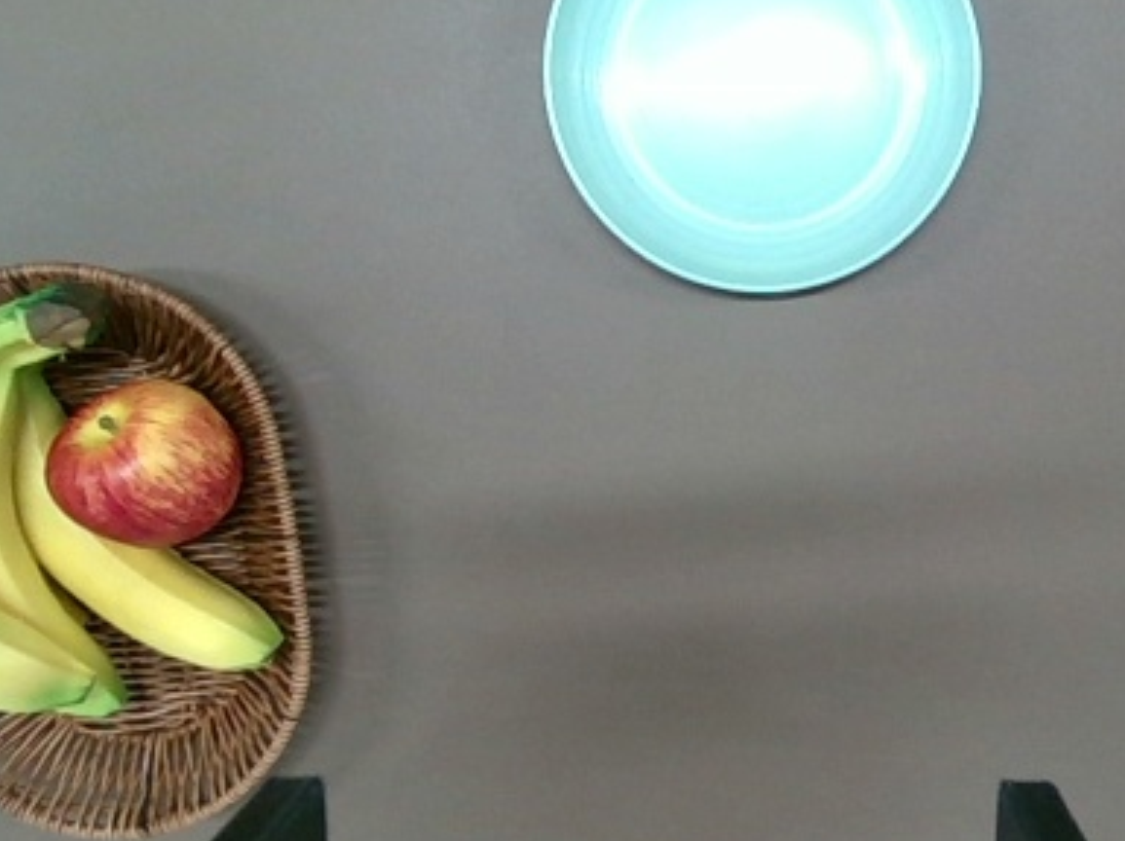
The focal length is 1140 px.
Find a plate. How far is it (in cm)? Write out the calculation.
Position in the image: (764, 42)
Endpoints: (544, 71), (980, 71)
Size in the image = 980 − 544 = 436 px
True size ≈ 19.7 cm
Depth = focal length × true size / size in the image = 1140 × 19.7 / 436 = 51.5 cm
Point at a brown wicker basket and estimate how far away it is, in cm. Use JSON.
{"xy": [197, 737], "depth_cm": 55.1}
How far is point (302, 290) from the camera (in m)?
0.54
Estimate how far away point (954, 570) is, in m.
0.56
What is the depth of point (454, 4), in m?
0.53
